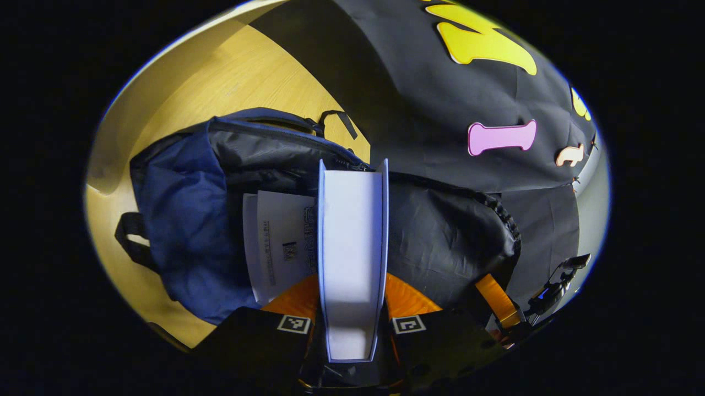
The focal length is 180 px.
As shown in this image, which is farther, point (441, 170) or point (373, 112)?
point (441, 170)

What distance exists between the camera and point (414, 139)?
0.508 metres

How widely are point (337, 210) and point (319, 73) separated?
410mm

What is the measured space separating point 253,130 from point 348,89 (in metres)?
0.331

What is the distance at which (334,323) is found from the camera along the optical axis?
3.57 inches

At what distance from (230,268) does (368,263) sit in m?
0.166

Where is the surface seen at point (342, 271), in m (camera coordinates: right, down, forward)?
(-0.006, 0.049, 0.097)

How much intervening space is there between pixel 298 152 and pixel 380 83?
304 mm

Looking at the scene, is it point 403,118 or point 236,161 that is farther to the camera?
point 403,118

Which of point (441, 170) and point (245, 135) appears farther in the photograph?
point (441, 170)

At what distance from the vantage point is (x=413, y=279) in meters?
0.164

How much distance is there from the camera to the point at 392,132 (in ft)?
1.642

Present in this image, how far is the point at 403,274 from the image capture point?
16.7 cm

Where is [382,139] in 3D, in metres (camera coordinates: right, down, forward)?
(0.102, -0.234, 0.548)

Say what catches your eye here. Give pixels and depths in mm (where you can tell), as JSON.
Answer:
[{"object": "wooden table", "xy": [231, 82]}, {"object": "book", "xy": [352, 231], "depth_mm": 100}, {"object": "navy schoolbag", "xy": [182, 220]}]

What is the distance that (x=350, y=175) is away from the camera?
0.103 meters

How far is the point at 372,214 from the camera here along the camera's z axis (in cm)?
10.0

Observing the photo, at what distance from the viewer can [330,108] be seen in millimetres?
385
